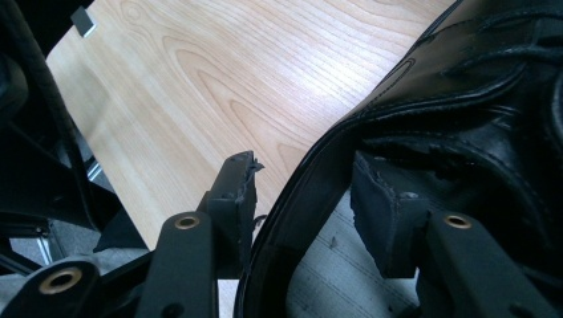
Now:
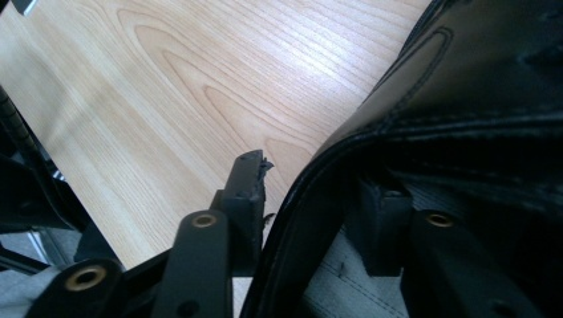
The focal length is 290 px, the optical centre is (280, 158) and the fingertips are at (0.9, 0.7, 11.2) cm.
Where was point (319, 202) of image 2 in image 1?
[317, 185]
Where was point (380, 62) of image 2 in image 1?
[373, 87]
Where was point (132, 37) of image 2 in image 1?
[173, 59]
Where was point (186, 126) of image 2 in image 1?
[212, 132]
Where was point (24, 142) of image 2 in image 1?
[68, 133]
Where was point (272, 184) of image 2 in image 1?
[281, 181]
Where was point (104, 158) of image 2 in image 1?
[139, 155]
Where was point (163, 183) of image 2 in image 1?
[189, 178]
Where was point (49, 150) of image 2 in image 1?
[92, 146]
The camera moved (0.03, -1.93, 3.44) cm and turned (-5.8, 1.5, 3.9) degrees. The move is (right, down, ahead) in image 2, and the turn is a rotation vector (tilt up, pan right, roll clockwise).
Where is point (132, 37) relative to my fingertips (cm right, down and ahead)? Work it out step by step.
Same point in image 1: (173, 59)
Lens distortion: small
With the camera's turn undone = (173, 59) rotated by (5.8, -1.5, -3.9) degrees = (152, 32)
Disparity in x = 152 - 132 = 20 px
Pixels from centre = 152 - 280 = -128 px
Depth = (focal length · move right - pixels from centre · move ahead) / disparity = (290 · 0.03 - (-128) · 3.44) / 20 = (8.7 - (-440.32)) / 20 = 449.02 / 20 = 22.5 cm
Right of the camera ≈ -11.7 cm
Down from the camera ≈ -9.5 cm
Offset = (right, down, depth) - fingertips = (-11.7, -9.5, 22.5) - (0.9, 0.7, 11.2) = (-12.6, -10.2, 11.3) cm
Would closing now pinch that exact spot? no
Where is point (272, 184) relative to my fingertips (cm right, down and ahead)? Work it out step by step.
Same point in image 1: (281, 181)
Lens distortion: small
With the camera's turn undone = (281, 181) rotated by (5.8, -1.5, -3.9) degrees = (274, 152)
Disparity in y = 152 - 184 = -32 px
Pixels from centre = 152 - 158 = -6 px
Depth = (focal length · move down - pixels from centre · move ahead) / disparity = (290 · (-1.93) - (-6) · 3.44) / (-32) = (-559.7 - (-20.64)) / (-32) = -539.06 / (-32) = 16.8 cm
Right of the camera = (x - centre x) · depth / focal length = (272 - 280) · 16.8 / 290 = -0.5 cm
Down from the camera = (y - centre y) · depth / focal length = (184 - 158) · 16.8 / 290 = 1.5 cm
Offset = (right, down, depth) - fingertips = (-0.5, 1.5, 16.8) - (0.9, 0.7, 11.2) = (-1.4, 0.8, 5.6) cm
Would closing now pinch that exact spot? no
